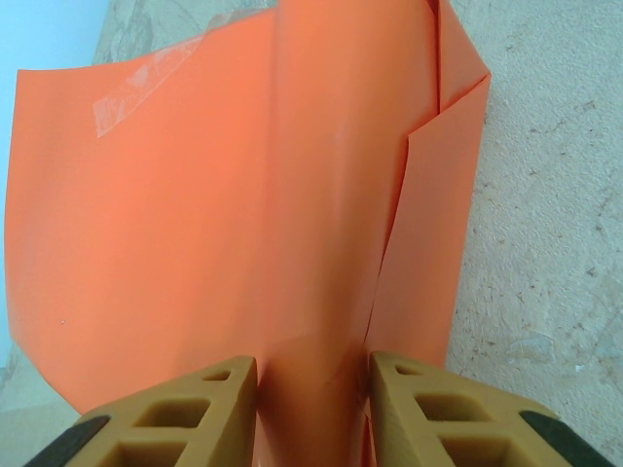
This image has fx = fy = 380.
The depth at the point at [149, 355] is 12.6 centimetres.
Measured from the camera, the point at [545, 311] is 11.8 centimetres away.
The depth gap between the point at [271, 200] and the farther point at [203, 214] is 2.5 centimetres.
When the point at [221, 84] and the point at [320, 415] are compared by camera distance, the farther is the point at [221, 84].
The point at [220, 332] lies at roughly 10.7 centimetres from the camera.
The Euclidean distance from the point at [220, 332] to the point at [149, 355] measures 3.6 centimetres.
